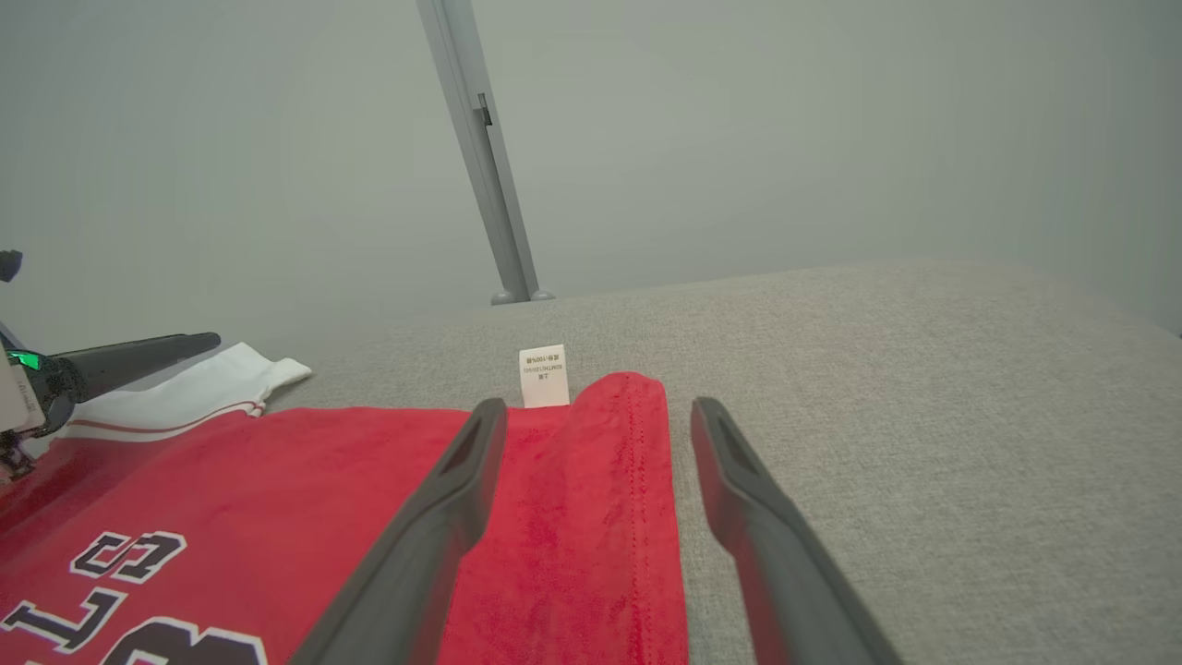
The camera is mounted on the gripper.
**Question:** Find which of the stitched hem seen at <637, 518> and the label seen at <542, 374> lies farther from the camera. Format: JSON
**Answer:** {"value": "label"}

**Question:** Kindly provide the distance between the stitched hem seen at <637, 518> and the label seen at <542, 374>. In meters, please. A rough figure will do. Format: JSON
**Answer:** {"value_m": 0.10}

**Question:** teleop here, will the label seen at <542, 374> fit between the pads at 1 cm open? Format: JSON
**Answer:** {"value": false}

